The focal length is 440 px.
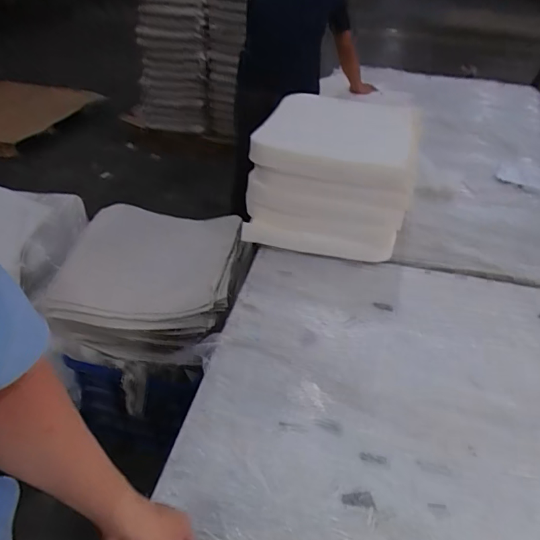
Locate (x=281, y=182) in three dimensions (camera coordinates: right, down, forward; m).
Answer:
(0.030, -0.231, 1.161)

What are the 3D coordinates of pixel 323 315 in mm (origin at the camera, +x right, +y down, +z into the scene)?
(130, 109, 1061)

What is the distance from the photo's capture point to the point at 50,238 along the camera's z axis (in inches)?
63.59

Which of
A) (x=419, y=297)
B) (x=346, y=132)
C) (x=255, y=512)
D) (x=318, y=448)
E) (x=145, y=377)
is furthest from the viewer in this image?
(x=346, y=132)

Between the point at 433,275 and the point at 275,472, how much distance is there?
0.686m

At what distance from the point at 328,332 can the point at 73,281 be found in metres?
0.699

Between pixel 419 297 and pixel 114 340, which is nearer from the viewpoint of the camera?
pixel 419 297

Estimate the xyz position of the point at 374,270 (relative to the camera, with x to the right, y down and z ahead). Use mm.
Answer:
(277, 2, 1165)

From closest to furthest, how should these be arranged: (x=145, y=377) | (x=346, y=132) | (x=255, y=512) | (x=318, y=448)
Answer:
(x=255, y=512)
(x=318, y=448)
(x=145, y=377)
(x=346, y=132)

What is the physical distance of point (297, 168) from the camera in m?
1.125

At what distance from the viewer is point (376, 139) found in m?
1.557

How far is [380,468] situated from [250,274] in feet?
1.848

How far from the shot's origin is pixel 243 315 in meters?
1.035

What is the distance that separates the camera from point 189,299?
1137 millimetres

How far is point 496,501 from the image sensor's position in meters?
0.721

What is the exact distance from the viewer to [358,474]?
2.451 feet

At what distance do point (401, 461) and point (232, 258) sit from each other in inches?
29.30

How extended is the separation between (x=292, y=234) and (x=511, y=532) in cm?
80.6

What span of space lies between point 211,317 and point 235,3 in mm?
2096

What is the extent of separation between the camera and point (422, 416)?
32.59 inches

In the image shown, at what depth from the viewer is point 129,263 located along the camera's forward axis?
121.3 cm

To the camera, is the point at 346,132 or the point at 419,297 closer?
the point at 419,297

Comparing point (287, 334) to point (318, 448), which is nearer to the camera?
point (318, 448)
